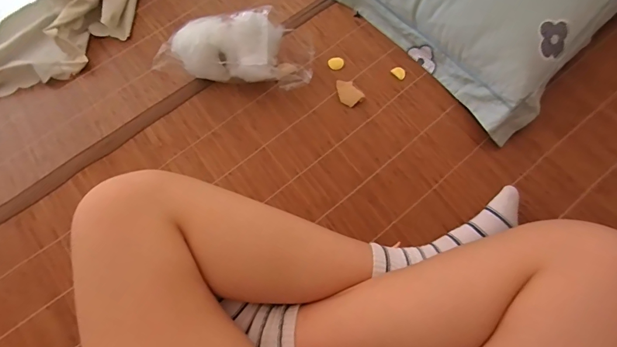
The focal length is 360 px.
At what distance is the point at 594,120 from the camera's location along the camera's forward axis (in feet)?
1.779

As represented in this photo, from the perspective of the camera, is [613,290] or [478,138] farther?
[478,138]

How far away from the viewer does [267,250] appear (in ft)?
1.413

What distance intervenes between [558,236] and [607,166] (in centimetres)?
27.4

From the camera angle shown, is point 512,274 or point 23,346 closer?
point 512,274

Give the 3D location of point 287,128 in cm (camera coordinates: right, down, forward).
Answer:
(-3.3, -7.2, 56.7)

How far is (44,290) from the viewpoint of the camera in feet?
1.616

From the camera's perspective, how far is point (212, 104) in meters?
0.579

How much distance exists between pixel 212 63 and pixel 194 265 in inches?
12.02

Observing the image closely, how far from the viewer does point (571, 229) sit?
1.117ft

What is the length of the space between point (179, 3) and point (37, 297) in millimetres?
533

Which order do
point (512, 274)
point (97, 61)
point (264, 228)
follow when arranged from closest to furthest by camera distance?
point (512, 274) < point (264, 228) < point (97, 61)

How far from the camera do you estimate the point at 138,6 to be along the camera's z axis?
661 mm

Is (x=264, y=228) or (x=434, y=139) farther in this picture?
(x=434, y=139)

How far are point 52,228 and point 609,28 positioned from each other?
920mm

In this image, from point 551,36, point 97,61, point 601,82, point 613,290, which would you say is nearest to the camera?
point 613,290

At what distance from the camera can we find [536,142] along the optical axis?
54.1cm

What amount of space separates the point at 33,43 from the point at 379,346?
755mm

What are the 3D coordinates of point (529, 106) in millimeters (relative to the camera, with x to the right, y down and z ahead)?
(314, -95, 507)

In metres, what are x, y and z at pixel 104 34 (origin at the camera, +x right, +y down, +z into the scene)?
(-0.369, -0.251, 0.644)

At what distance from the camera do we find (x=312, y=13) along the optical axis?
2.081 feet

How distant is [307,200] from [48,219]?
376mm

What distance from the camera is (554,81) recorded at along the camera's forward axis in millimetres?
572
